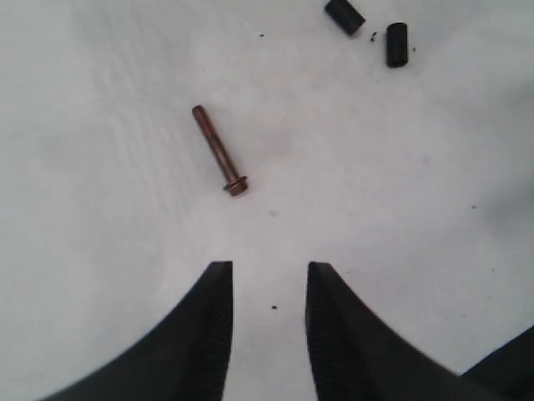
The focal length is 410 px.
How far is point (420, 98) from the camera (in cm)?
36.1
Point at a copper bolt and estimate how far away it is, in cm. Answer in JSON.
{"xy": [236, 185], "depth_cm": 29.8}
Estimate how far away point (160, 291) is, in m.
0.286
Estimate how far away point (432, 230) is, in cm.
34.5
